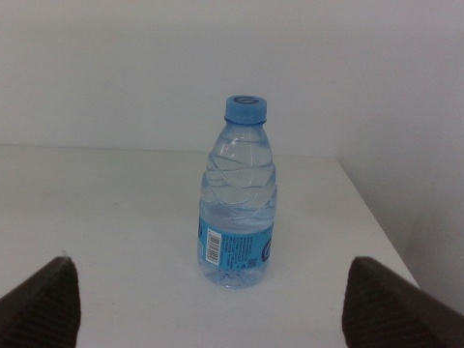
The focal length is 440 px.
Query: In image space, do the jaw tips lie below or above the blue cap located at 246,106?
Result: Below.
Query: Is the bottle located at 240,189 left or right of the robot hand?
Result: Right.
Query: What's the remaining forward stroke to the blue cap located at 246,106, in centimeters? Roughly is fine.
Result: Roughly 22 centimeters.
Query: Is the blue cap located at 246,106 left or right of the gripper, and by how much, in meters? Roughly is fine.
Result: Right 0.04 meters.
